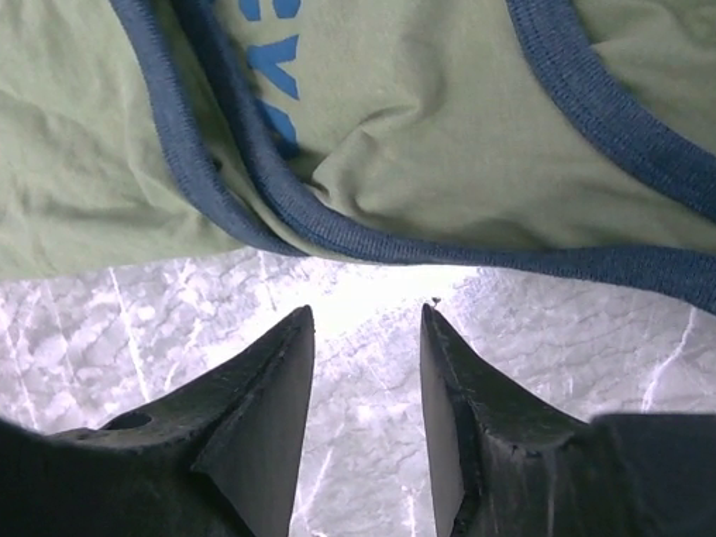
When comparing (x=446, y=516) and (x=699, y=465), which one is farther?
(x=446, y=516)

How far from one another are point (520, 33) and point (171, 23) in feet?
0.367

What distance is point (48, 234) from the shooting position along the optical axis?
0.822ft

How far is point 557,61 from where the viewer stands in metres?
0.154

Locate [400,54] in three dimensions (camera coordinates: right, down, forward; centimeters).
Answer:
(1.4, -6.9, 17.6)

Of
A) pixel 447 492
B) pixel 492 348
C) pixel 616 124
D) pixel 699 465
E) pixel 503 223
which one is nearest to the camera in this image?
pixel 699 465

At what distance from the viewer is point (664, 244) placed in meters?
0.162

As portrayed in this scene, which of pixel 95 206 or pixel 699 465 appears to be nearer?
pixel 699 465

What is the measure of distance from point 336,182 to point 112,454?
15.4cm

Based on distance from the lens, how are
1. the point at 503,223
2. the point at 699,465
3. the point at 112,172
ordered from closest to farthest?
1. the point at 699,465
2. the point at 503,223
3. the point at 112,172

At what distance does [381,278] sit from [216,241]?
0.221 feet

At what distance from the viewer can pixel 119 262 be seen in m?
0.243

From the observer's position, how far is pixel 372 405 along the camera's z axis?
0.229m

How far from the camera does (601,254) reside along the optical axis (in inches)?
6.44

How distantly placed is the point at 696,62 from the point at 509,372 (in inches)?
4.67

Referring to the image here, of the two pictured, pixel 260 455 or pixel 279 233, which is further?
pixel 279 233

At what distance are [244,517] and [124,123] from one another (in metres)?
0.175

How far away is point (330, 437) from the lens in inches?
9.56

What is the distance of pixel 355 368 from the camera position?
0.740ft

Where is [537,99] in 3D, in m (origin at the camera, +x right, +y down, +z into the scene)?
(0.056, -0.052, 0.168)

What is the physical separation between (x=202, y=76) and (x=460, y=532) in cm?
16.5

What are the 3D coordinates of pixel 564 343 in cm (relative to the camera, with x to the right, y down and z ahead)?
(7.3, 2.7, 19.4)

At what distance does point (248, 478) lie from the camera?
0.285 feet
